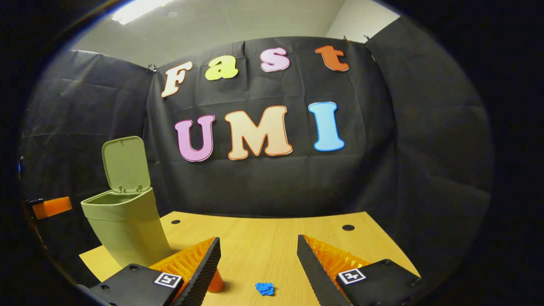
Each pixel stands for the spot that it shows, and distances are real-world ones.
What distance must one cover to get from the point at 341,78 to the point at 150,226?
1.193 meters

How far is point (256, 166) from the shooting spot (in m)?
0.834

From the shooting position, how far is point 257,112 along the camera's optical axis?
87.3cm

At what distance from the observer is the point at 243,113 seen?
882mm

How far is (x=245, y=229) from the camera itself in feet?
1.955

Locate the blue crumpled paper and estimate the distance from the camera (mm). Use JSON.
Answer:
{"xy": [265, 288], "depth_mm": 251}

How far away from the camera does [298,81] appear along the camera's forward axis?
0.875 m

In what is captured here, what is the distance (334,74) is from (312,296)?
3.797 ft

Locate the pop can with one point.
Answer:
(215, 282)

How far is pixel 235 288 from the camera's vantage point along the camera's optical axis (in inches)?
10.13

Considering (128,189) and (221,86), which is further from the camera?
(221,86)

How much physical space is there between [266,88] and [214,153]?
0.513 meters

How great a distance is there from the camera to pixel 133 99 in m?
0.875

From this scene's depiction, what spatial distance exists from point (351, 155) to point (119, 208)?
0.934m

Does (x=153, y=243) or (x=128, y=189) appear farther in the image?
(x=128, y=189)

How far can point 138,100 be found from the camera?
925mm

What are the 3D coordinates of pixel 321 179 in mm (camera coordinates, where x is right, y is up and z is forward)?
(253, -141, 788)

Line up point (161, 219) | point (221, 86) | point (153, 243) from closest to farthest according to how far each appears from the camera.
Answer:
point (153, 243)
point (161, 219)
point (221, 86)

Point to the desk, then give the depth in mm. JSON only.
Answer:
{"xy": [277, 233], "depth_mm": 560}

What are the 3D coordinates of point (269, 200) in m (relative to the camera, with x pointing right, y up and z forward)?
(-0.009, -0.272, 0.808)
